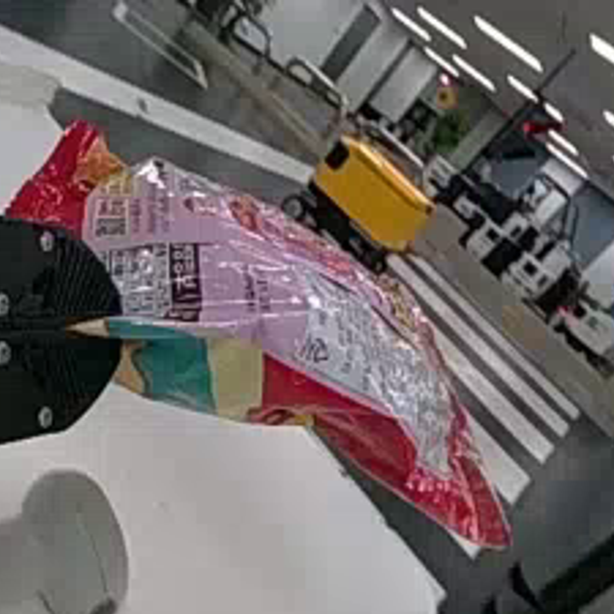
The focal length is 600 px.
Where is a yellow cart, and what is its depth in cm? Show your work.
Pixel: (361, 206)
Endpoints: (317, 168), (406, 249)
Size in the image = √((406 − 317)² + (249 − 168)²) = 120 px
Real size ≈ 79.0 cm
Distance = focal length × real size ÷ size in the image = 600 × 79.0 ÷ 120 = 395.0 cm
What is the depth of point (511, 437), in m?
3.645
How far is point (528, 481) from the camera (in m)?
3.245
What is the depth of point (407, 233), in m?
3.856
